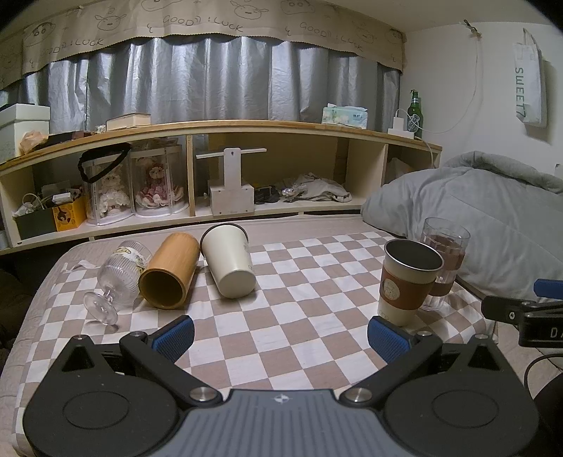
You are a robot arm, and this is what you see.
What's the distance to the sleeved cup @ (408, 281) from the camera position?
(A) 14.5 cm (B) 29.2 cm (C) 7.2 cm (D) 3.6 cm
(B)
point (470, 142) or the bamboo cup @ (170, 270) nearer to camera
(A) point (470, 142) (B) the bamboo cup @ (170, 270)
(B)
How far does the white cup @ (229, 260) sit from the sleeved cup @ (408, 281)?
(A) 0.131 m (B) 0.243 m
(B)
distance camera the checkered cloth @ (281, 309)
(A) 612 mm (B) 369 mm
(B)
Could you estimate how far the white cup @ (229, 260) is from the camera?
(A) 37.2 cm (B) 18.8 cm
(A)
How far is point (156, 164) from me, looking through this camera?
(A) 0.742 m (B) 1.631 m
(A)
